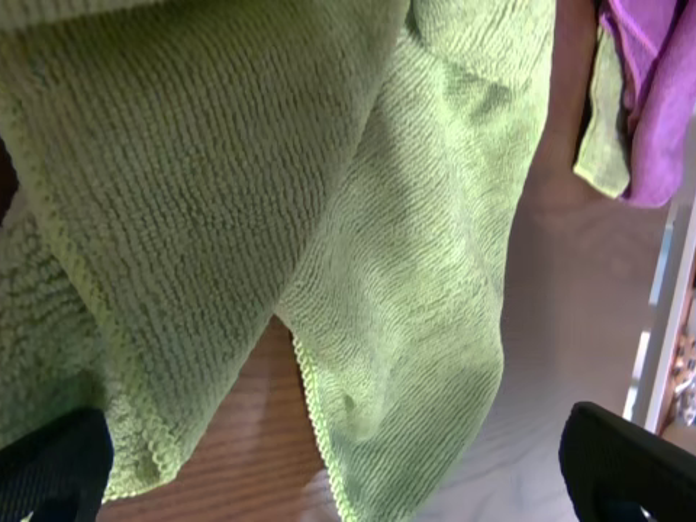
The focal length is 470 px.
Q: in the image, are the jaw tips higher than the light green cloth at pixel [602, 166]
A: no
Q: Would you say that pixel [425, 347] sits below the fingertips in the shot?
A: no
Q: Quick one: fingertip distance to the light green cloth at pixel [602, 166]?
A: 13.5 inches
